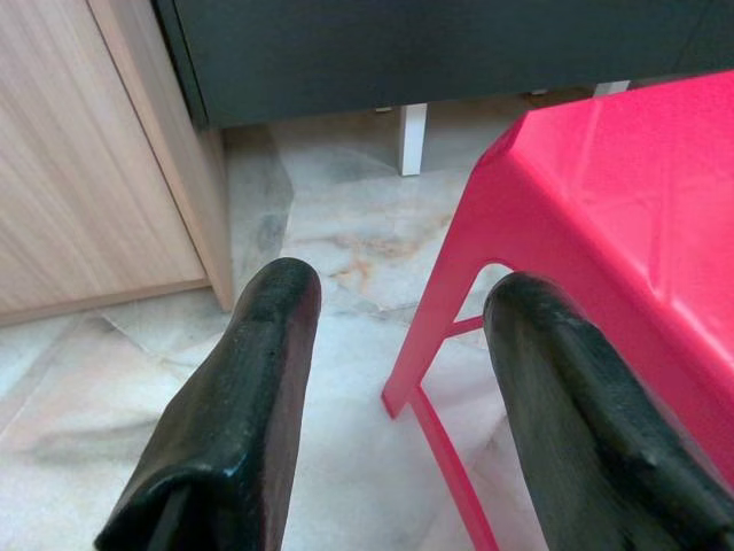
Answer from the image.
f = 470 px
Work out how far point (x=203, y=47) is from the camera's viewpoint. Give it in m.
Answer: Somewhere near 0.558 meters.
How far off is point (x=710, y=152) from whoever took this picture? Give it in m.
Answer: I'd say 0.256 meters.
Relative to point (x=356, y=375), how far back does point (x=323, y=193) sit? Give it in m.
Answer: It's 0.232 meters deeper.
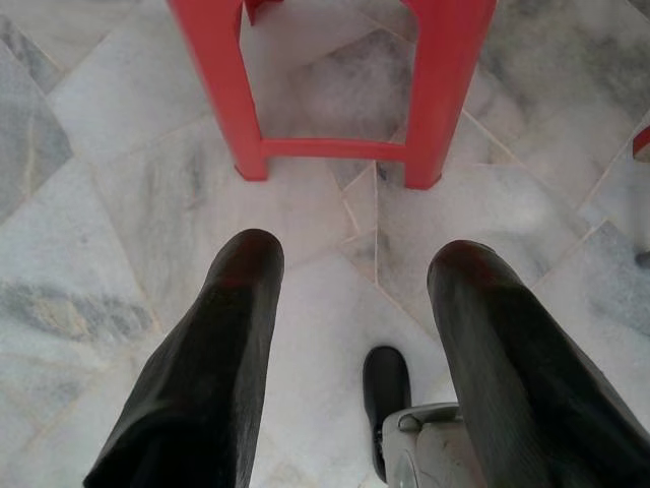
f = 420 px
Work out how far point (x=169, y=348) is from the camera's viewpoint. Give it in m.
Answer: Somewhere near 0.063 meters.
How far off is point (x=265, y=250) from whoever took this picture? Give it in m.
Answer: I'd say 0.092 meters.
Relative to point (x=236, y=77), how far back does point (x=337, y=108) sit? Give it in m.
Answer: It's 0.282 meters deeper.
